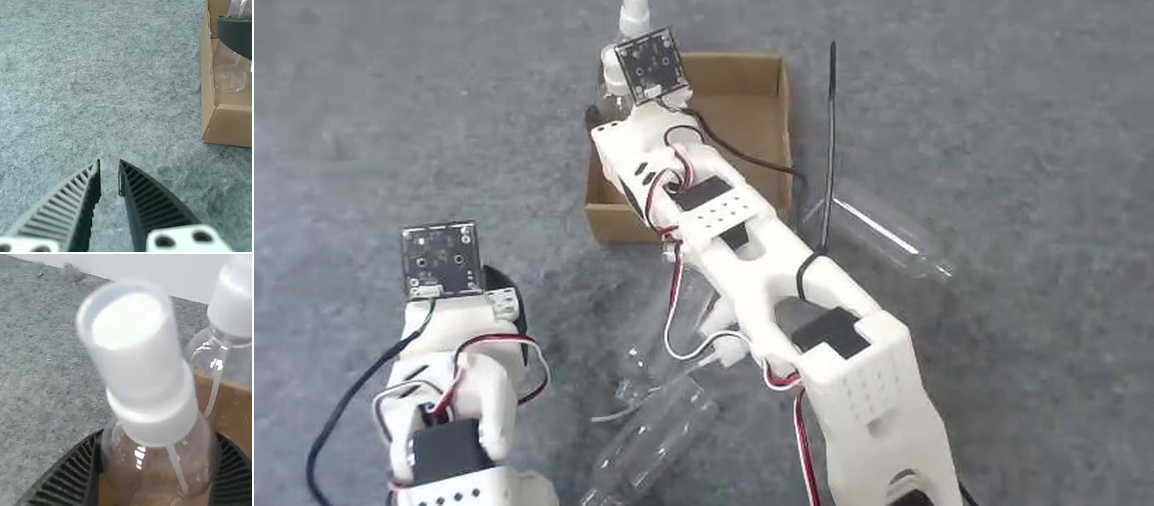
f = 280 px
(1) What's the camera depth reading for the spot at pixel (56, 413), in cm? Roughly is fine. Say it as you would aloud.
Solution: Twenty-three centimetres.
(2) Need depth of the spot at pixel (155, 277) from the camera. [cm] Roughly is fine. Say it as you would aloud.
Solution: Thirty-three centimetres.
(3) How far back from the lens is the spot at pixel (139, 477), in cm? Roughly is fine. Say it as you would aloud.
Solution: Nine centimetres.
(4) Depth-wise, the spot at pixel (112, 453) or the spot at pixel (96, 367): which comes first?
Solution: The spot at pixel (112, 453).
